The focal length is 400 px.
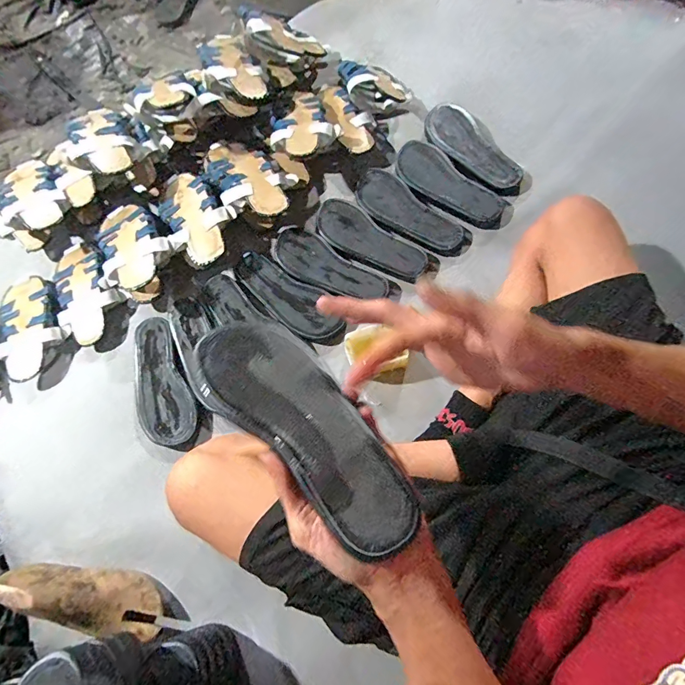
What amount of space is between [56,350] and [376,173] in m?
0.68

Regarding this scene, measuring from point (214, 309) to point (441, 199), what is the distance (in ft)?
1.50

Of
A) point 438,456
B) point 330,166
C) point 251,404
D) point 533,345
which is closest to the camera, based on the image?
point 533,345

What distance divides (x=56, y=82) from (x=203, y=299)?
2.291ft

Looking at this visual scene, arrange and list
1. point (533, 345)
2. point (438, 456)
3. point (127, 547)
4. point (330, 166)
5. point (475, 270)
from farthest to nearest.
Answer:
point (330, 166), point (475, 270), point (127, 547), point (438, 456), point (533, 345)

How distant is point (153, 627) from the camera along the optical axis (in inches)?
21.72

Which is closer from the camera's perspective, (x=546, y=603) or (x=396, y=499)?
(x=396, y=499)

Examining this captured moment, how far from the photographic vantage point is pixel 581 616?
1.044 feet

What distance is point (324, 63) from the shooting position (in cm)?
88.7

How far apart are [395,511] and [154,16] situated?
4.081 feet

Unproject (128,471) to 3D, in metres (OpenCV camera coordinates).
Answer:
(-0.343, 0.208, 0.635)

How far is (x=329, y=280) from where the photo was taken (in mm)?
709

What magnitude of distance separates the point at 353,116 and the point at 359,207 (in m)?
0.19

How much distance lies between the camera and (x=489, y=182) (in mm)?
712

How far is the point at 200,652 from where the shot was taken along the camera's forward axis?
53.5 cm

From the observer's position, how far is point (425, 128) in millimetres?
770

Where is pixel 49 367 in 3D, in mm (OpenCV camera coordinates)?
(-529, 45, 714)

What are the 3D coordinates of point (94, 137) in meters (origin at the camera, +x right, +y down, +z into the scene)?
(-0.457, -0.377, 0.728)

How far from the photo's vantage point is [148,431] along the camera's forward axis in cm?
64.6

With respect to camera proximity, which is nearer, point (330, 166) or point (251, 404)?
point (251, 404)

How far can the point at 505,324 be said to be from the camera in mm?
259

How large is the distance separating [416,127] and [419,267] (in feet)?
0.96

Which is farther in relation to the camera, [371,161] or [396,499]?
[371,161]
